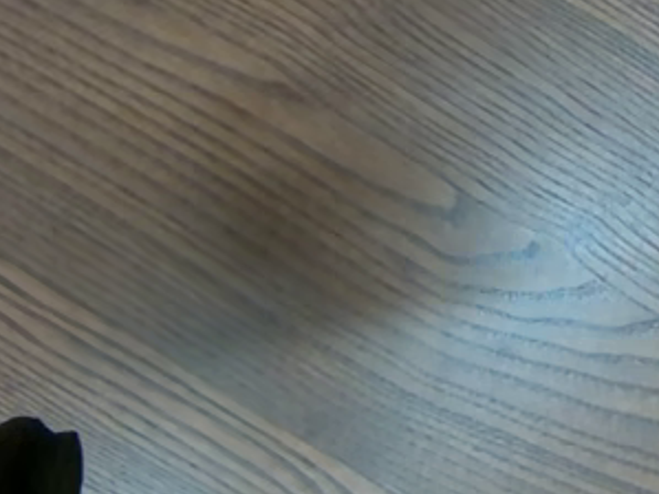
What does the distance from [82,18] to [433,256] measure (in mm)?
172

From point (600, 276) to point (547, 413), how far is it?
62 millimetres

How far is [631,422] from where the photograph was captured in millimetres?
295

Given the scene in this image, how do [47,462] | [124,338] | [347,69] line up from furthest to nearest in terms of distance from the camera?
[124,338], [347,69], [47,462]

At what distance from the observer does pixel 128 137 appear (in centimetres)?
30.1

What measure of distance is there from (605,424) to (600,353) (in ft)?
0.10

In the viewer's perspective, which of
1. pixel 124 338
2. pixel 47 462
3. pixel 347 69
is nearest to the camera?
pixel 47 462

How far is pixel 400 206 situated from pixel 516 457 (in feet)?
0.39

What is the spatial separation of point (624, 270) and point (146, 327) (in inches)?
7.90

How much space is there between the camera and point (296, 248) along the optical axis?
0.30 meters

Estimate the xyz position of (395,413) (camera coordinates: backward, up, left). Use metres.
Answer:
(-0.304, -0.070, -0.029)

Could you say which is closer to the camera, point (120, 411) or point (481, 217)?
point (481, 217)

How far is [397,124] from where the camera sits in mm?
290

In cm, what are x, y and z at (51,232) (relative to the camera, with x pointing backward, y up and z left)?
(-30.8, 0.6, 11.3)

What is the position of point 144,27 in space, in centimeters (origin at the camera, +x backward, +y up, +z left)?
(-29.6, 8.9, 7.4)

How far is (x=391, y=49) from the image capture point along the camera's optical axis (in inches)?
11.32

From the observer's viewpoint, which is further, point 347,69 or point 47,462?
point 347,69

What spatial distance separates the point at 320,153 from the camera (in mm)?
295

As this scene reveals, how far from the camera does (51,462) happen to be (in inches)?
4.13

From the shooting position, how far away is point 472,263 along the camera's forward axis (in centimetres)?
29.4

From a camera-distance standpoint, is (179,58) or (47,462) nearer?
(47,462)

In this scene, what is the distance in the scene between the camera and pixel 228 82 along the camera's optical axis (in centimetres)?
29.5

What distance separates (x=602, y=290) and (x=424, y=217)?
0.265 feet
